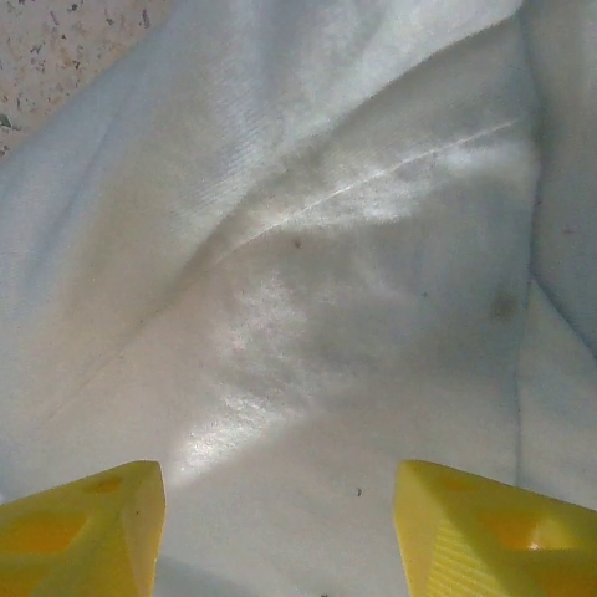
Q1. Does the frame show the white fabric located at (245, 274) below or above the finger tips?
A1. above

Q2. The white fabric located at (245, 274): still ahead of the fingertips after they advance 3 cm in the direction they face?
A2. yes

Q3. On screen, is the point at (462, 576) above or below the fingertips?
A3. below

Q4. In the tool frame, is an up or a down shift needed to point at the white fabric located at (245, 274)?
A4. up

